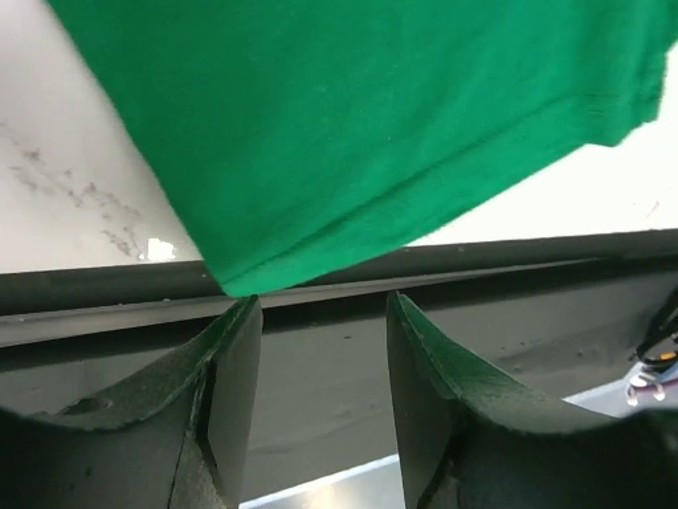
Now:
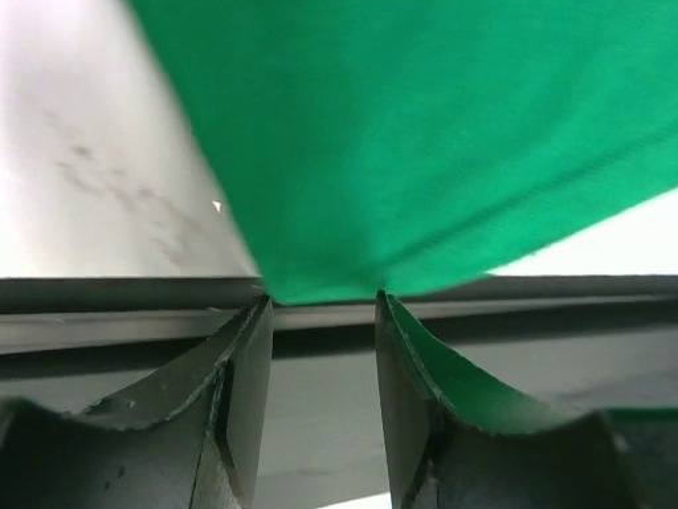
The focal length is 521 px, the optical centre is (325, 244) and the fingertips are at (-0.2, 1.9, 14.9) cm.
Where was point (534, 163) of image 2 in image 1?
[432, 140]
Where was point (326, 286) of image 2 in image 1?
[266, 265]
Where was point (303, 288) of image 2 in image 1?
[245, 268]
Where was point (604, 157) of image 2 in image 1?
[493, 131]
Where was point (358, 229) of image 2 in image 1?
[283, 210]
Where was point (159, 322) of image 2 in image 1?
[117, 315]
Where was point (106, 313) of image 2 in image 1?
[65, 311]
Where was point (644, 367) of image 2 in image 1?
[572, 328]
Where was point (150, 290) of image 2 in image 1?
[104, 283]
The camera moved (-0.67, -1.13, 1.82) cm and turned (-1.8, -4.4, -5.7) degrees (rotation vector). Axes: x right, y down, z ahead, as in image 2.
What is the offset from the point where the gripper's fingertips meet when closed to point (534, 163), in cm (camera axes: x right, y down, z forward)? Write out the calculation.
Match in image 1: (432, 140)
Lens distortion: small
Without the rotation = (432, 140) rotated by (1.8, 4.4, 5.7) degrees = (486, 134)
Disparity in x = 486 - 534 = -48 px
Pixels from centre = 486 - 325 = 161 px
Depth = (focal length × move right - pixels from centre × move ahead) / disparity = (521 × (-0.67) - 161 × 1.82) / (-48) = (-349.07 - 293.02) / (-48) = -642.09 / (-48) = 13.4 cm
Right of the camera = (x - centre x) × depth / focal length = (534 - 325) × 13.4 / 521 = 5.4 cm
Down from the camera = (y - centre y) × depth / focal length = (163 - 244) × 13.4 / 521 = -2.1 cm
Offset = (right, down, depth) - fingertips = (5.4, -2.1, 13.4) - (-0.2, 1.9, 14.9) = (5.6, -4.0, -1.5) cm
Between the fingers? no
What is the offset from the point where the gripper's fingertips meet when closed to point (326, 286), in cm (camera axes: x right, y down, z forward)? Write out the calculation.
Match in image 1: (266, 265)
Lens distortion: small
Without the rotation = (266, 265) rotated by (1.8, 4.4, 5.7) degrees = (305, 245)
Disparity in y = 245 - 286 = -41 px
Pixels from centre = 245 - 244 = 1 px
Depth = (focal length × move down - pixels from centre × move ahead) / disparity = (521 × (-1.13) - 1 × 1.82) / (-41) = (-588.73 - 1.82) / (-41) = -590.55 / (-41) = 14.4 cm
Right of the camera = (x - centre x) × depth / focal length = (326 - 325) × 14.4 / 521 = 0.0 cm
Down from the camera = (y - centre y) × depth / focal length = (286 - 244) × 14.4 / 521 = 1.2 cm
Offset = (right, down, depth) - fingertips = (0.0, 1.2, 14.4) - (-0.2, 1.9, 14.9) = (0.2, -0.7, -0.5) cm
Between the fingers? yes
